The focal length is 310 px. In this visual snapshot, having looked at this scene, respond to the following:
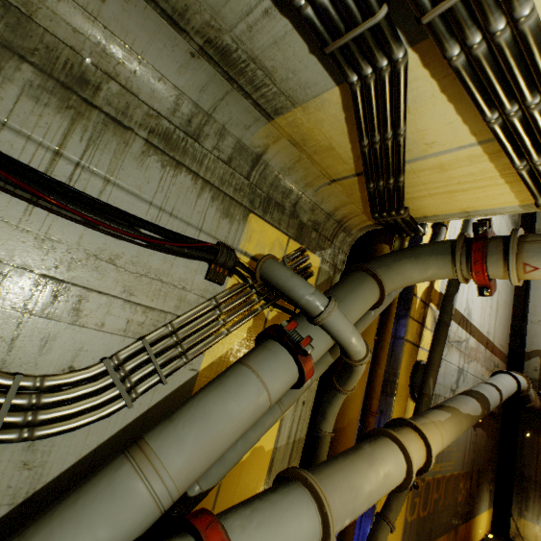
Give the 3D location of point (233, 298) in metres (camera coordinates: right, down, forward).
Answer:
(-0.38, 0.29, 3.13)

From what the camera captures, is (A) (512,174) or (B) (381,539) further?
(B) (381,539)

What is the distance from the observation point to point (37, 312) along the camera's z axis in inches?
83.0

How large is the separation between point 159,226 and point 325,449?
3322 mm

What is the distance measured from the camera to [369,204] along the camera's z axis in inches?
145

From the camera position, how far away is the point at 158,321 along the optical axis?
105 inches

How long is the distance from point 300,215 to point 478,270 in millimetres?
2141

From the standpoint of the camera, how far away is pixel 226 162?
3132mm

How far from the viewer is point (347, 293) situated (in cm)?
346

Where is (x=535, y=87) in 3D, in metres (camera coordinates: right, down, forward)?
(1.62, -1.11, 1.89)

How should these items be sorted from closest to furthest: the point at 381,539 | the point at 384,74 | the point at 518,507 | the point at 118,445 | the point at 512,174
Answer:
the point at 384,74, the point at 118,445, the point at 512,174, the point at 381,539, the point at 518,507

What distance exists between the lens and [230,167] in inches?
125

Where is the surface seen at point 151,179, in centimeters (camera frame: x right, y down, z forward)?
(-101, -77, 263)

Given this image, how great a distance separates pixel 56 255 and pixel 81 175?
2.01 ft

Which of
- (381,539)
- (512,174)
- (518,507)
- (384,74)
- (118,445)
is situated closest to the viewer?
(384,74)

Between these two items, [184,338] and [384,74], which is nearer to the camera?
[384,74]

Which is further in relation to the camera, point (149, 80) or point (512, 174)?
point (512, 174)

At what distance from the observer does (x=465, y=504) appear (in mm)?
8613

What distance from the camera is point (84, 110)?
2.31 metres

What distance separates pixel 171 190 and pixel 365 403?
471cm

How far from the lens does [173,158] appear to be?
2.77 m

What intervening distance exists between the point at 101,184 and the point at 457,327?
28.4ft

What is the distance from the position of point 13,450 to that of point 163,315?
1290 millimetres
